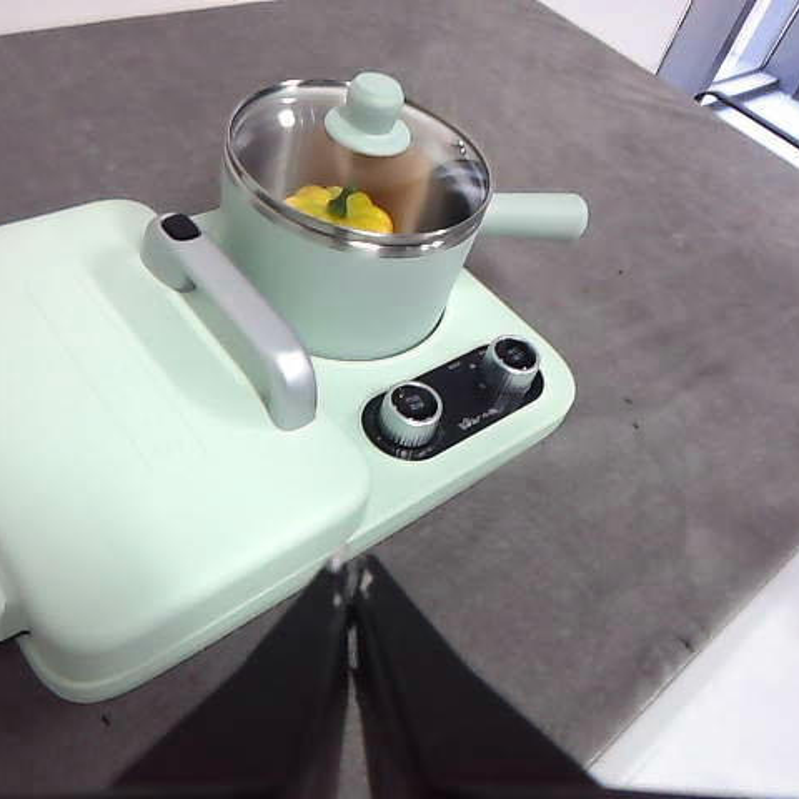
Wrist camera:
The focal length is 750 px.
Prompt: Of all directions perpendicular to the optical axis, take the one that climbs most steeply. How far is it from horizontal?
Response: about 43 deg

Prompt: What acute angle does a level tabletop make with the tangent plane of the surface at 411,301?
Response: about 88 deg

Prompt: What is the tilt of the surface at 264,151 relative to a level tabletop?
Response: about 23 deg

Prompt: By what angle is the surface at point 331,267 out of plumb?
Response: about 1 deg

